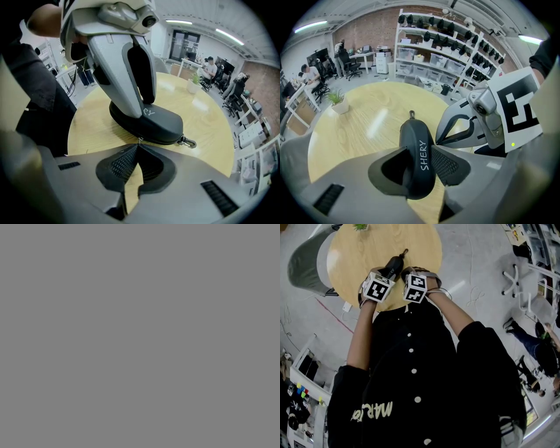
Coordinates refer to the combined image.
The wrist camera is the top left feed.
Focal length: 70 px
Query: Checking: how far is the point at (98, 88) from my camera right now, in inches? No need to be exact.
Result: approximately 11 inches
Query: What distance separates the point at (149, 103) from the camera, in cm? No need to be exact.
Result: approximately 13 centimetres
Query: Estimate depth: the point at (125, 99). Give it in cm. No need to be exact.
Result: approximately 9 centimetres
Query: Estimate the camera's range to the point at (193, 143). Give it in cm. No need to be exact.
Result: approximately 12 centimetres
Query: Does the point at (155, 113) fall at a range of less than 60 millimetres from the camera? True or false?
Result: false
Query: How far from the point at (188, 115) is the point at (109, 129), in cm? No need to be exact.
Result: approximately 23 centimetres
